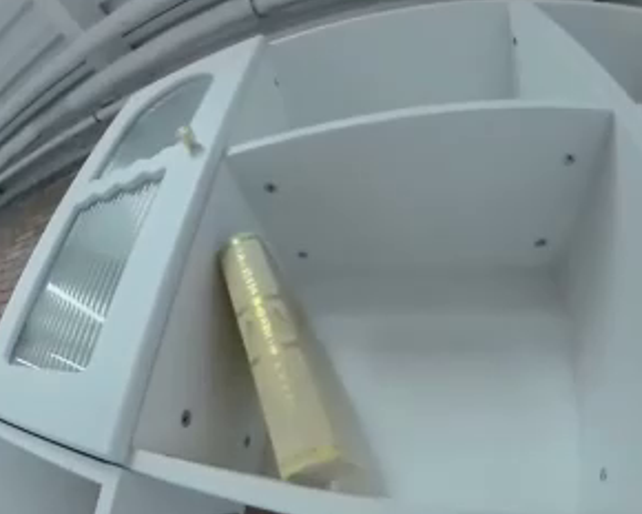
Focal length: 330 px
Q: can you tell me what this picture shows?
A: a yellowish tube-shaped item leans against the inside wall of an open white cabinet, next to an open door with ribbed glass panels.
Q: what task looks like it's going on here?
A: placing or picking up an item in a cabinet
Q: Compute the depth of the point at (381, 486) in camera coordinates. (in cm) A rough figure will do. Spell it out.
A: thirty-two centimetres
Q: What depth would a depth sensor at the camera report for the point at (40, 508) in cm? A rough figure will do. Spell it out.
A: twenty-seven centimetres
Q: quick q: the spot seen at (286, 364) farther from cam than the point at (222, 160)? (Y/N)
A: N
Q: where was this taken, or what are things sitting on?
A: inside a white cabinet, on a shelf
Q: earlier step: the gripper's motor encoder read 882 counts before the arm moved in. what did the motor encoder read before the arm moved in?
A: it read 882 counts.
